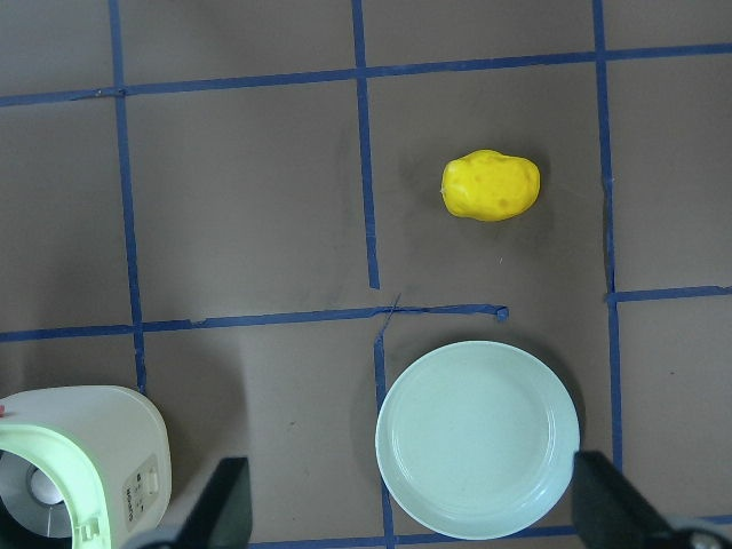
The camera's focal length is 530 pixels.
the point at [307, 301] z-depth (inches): 21
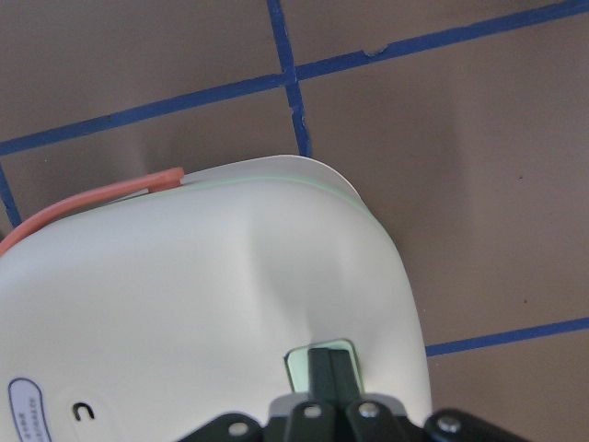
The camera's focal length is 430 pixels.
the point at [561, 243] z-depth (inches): 13
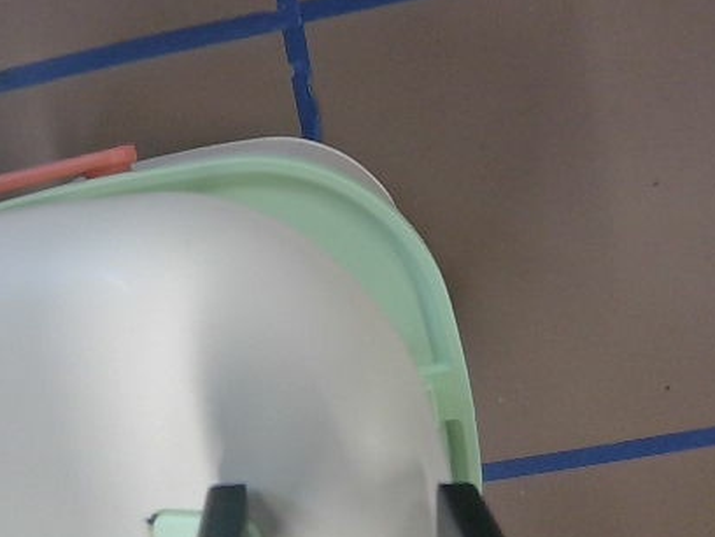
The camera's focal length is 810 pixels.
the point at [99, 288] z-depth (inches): 6
